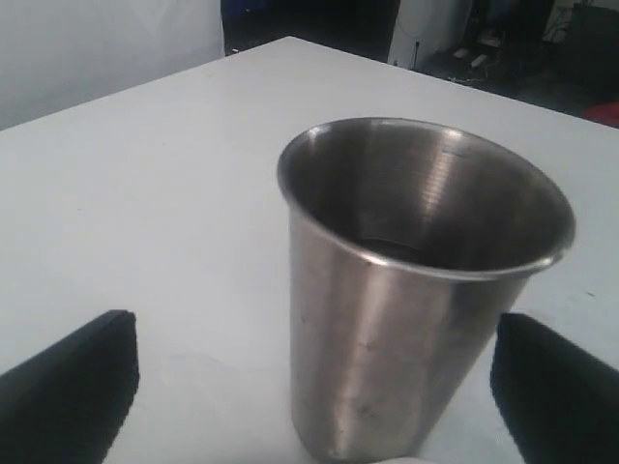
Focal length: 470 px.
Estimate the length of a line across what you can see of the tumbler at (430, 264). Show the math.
Actual span ≈ 10.6 cm
Opposite edges: (422, 122), (439, 417)
Span in pixels = √((439 − 422)² + (417 − 122)²) = 295 px
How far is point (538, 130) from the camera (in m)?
0.489
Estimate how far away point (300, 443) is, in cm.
19.9
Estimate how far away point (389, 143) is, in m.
0.172
